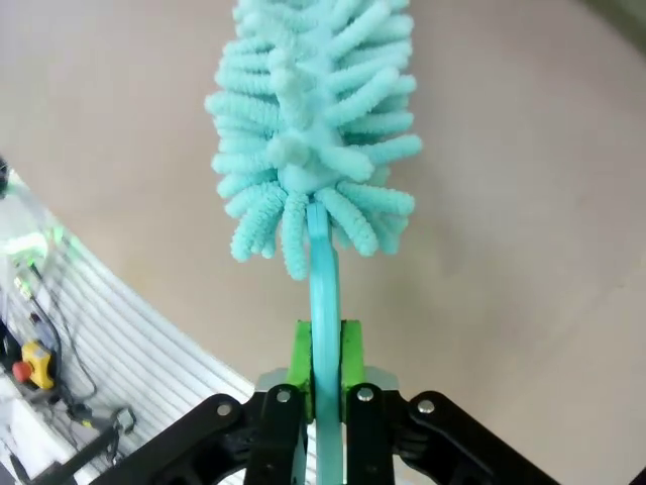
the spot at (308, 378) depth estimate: 11.1 cm
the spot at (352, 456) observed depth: 7.9 cm
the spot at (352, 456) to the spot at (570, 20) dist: 32.6 cm
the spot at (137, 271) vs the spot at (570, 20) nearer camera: the spot at (570, 20)
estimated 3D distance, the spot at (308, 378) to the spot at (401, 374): 20.4 cm
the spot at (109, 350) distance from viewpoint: 55.5 cm
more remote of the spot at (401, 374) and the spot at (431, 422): the spot at (401, 374)
